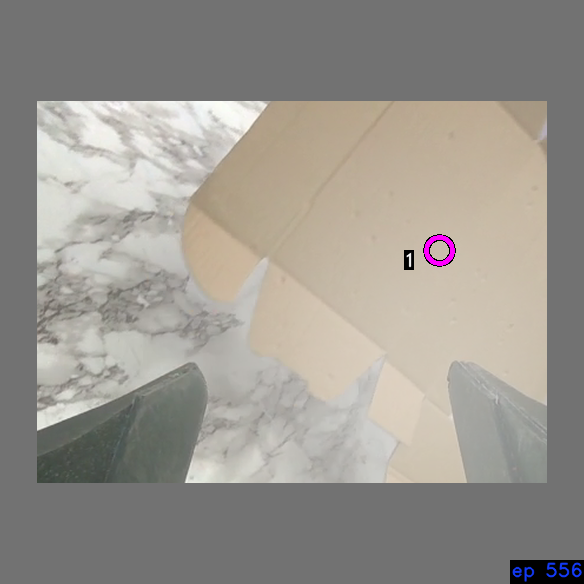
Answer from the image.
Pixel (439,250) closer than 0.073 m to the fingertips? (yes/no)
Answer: No
